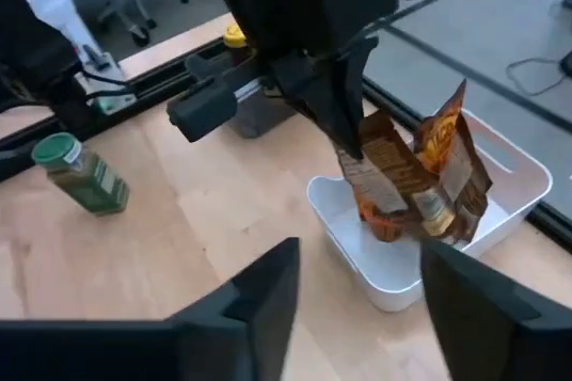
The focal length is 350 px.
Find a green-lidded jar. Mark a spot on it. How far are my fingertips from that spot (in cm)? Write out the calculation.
Where the fingertips would meet: pixel (361, 248), depth ≈ 10.9 cm
Green-lidded jar: pixel (80, 172), depth ≈ 38.3 cm
Forward = object depth - fingertip depth = 38.3 - 10.9 = 27.4 cm
Right of the fingertips ≈ -28.6 cm
Down from the fingertips ≈ -3.8 cm
Total distance = √(forward² + right² + down²) = √(27.4² + (-28.6)² + (-3.8)²) = 39.8 cm
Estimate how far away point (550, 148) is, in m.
1.452
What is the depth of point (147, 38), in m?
2.378
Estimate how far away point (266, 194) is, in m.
0.433
